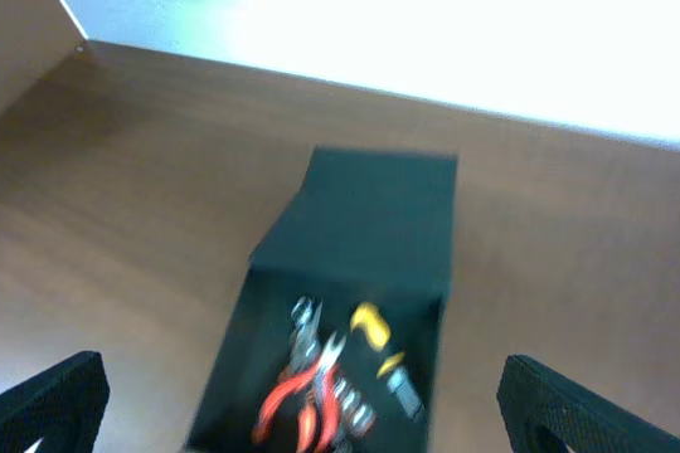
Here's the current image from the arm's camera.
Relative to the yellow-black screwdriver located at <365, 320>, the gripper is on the left.
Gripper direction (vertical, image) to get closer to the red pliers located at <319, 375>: down.
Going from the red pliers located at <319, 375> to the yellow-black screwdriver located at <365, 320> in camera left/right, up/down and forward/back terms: 4.9 cm right, 4.8 cm up and 2.5 cm forward.
